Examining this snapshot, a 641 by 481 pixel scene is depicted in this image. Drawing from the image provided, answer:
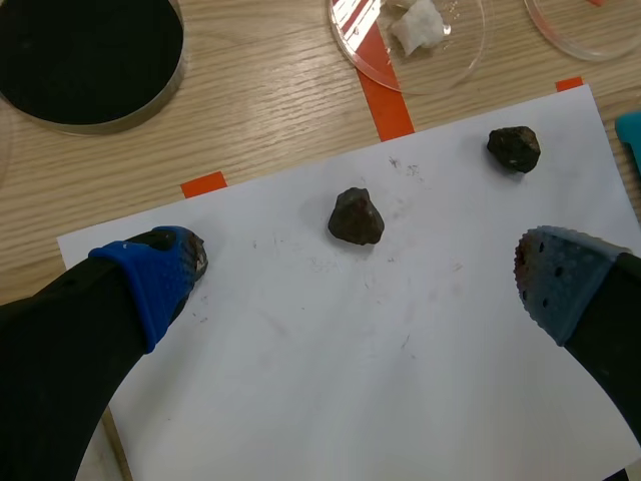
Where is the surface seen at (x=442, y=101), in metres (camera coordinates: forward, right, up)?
(0.214, 0.064, 0.080)

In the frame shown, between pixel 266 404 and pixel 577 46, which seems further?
pixel 577 46

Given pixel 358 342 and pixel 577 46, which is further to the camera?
pixel 577 46

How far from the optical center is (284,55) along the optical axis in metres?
0.200

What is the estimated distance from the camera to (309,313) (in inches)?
7.43

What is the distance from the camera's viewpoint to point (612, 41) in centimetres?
24.0

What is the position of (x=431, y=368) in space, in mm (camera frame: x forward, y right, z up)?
(197, 54, -61)

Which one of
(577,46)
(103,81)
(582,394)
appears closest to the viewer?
(103,81)

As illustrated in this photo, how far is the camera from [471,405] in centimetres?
20.0

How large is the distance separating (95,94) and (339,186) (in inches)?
4.66

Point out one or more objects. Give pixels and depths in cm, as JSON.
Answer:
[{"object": "dark stone", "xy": [356, 217], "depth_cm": 17.9}, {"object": "round black-filled dish", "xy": [85, 50], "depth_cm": 17.7}, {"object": "petri dish", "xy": [456, 60], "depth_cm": 21.8}]

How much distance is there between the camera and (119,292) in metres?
0.082

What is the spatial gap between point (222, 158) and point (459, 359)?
15.5 cm

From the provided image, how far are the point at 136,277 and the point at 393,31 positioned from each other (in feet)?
0.620

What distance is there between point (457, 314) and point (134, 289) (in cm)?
16.3

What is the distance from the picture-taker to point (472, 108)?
21.7 centimetres

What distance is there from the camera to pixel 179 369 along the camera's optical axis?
0.576 feet

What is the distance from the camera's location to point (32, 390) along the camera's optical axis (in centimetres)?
6.1
